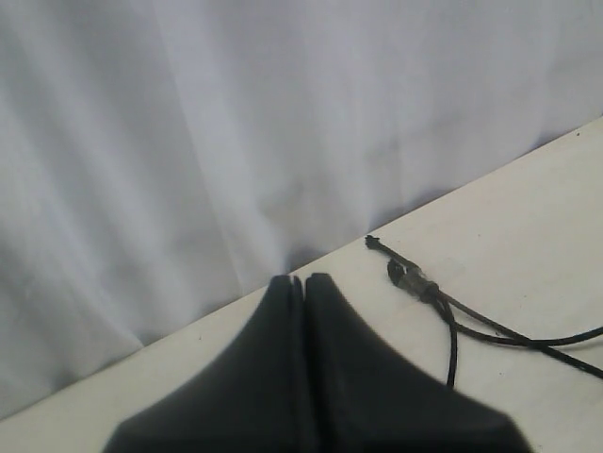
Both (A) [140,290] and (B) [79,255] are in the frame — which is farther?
(A) [140,290]

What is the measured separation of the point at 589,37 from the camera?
2.177 ft

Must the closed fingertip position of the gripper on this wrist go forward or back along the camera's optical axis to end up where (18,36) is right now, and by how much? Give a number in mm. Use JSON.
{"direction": "forward", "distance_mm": 246}

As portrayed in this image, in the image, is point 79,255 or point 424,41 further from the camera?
point 424,41

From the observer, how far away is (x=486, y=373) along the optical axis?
1.463 feet

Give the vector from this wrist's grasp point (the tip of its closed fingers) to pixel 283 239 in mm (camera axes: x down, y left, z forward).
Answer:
(11, 23, 466)

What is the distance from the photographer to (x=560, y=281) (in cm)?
51.4

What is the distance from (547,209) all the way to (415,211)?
0.542 ft

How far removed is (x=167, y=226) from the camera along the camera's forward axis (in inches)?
19.72

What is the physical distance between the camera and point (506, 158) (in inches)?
27.91

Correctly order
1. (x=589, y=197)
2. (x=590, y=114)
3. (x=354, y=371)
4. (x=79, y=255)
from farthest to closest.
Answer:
(x=590, y=114), (x=589, y=197), (x=79, y=255), (x=354, y=371)

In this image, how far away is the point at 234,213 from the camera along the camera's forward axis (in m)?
0.53

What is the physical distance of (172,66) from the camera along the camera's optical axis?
0.43 meters

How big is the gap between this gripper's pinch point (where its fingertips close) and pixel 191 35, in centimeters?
36.7

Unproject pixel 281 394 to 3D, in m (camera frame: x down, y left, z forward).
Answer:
(0.026, 0.003, 0.064)

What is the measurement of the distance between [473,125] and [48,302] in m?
0.56

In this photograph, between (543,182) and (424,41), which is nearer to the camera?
(424,41)

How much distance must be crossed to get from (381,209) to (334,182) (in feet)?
0.33

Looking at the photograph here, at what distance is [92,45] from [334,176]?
29.9 centimetres

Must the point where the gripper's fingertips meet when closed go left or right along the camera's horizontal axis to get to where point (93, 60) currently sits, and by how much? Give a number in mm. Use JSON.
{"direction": "left", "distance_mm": 176}

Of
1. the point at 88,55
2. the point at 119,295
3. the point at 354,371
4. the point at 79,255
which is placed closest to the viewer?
the point at 354,371

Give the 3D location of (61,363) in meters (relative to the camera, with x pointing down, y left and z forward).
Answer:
(0.173, 0.261, 0.513)

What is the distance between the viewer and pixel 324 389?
6.8 centimetres

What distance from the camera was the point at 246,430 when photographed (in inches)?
2.08

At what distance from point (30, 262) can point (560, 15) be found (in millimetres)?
691

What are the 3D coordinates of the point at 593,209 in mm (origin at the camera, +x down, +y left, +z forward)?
(6, -369, 591)

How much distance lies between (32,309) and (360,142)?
0.40 metres
